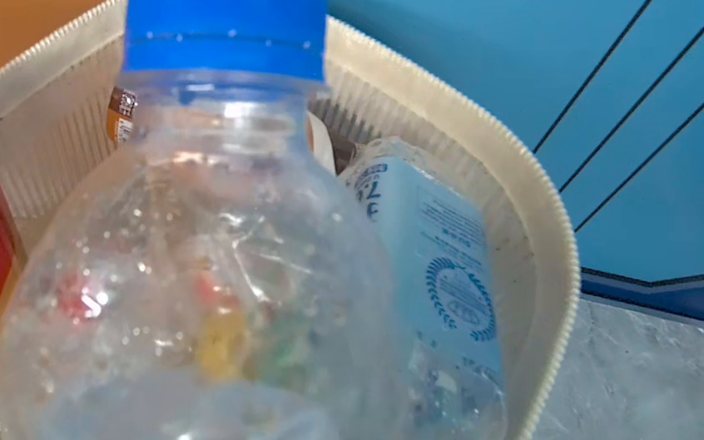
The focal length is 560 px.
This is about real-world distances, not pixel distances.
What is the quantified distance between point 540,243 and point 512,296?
0.080 ft

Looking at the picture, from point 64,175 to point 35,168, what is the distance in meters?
0.02

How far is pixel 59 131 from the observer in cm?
27.0

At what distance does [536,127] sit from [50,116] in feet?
1.14

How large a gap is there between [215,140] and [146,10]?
21 mm

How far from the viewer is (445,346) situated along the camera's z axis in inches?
7.47

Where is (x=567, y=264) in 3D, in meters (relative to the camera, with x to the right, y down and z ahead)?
(0.075, 0.014, 0.242)

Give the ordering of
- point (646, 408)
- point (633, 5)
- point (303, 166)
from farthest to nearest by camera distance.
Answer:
point (646, 408)
point (633, 5)
point (303, 166)

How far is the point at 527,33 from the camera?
390 mm

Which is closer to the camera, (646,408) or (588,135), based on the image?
(588,135)

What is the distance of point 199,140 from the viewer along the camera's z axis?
0.08m

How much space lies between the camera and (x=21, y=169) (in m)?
0.26

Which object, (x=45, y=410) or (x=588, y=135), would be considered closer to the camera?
(x=45, y=410)

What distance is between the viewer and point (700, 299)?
2.056 feet

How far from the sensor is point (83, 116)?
0.28 meters

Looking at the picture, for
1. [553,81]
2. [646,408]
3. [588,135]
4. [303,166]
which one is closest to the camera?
[303,166]

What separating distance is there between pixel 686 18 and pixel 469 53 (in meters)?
0.11

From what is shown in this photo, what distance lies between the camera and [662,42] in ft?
1.29

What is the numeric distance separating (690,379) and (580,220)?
0.16 metres

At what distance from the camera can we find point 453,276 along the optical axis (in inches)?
8.44

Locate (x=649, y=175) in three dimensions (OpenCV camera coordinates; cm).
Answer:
(21.1, -3.5, 49.6)

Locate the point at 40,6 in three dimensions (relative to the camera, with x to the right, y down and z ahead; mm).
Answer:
(-237, -154, 375)
